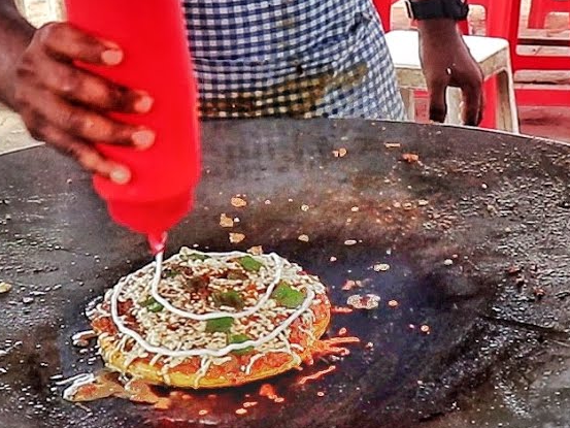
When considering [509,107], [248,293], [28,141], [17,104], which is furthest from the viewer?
[28,141]

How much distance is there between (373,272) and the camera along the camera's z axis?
1.98 m

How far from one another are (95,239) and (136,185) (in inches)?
28.6

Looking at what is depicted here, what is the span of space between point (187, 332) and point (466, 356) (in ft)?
1.39

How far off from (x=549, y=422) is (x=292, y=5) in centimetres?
124

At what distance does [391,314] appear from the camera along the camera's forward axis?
1.84 metres

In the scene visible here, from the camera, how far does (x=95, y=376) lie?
170 centimetres

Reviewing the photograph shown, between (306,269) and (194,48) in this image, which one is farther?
(194,48)

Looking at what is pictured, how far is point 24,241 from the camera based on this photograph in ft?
6.87

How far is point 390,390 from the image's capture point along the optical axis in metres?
1.62

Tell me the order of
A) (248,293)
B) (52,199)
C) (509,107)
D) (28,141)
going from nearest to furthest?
1. (248,293)
2. (52,199)
3. (509,107)
4. (28,141)

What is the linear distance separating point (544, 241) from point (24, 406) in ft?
2.89

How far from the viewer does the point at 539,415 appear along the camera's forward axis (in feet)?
4.95

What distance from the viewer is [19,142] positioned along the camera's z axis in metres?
6.08

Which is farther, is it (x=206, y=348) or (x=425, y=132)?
(x=425, y=132)

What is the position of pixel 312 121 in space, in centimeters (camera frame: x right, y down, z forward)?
(6, -19, 244)

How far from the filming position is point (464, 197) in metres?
2.15

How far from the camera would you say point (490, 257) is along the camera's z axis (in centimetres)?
196

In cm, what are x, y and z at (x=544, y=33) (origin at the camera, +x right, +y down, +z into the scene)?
(157, -109, 723)

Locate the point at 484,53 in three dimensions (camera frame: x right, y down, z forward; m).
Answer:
(0.79, -0.64, 4.73)

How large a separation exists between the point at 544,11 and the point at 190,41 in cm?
525

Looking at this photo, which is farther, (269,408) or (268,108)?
(268,108)

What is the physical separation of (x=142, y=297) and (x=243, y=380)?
0.83 feet
